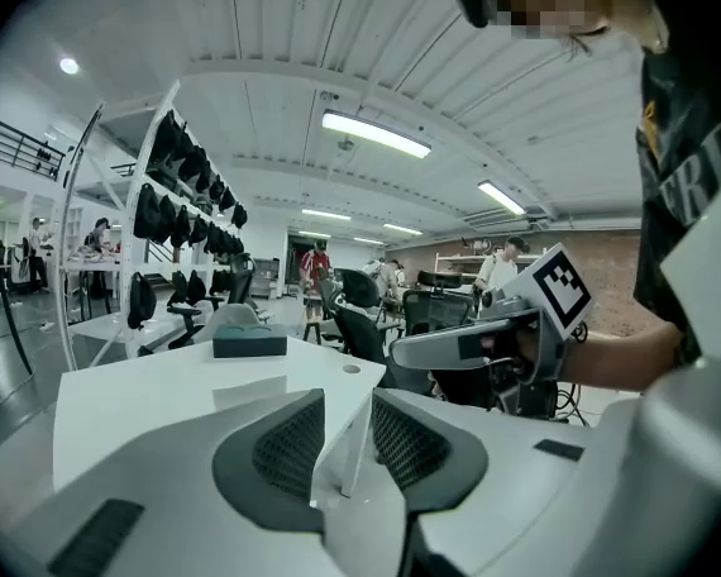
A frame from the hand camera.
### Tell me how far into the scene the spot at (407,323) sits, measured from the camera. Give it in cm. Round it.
It's about 160 centimetres away.

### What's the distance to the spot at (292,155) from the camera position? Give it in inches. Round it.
Maybe 106 inches.

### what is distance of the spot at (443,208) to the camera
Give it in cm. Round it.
Estimated at 405 centimetres.

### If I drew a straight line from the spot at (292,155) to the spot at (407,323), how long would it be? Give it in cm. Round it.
Looks like 314 centimetres.

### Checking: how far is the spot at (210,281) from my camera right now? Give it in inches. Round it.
Maybe 64 inches.

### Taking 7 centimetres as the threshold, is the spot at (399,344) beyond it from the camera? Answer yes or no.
yes

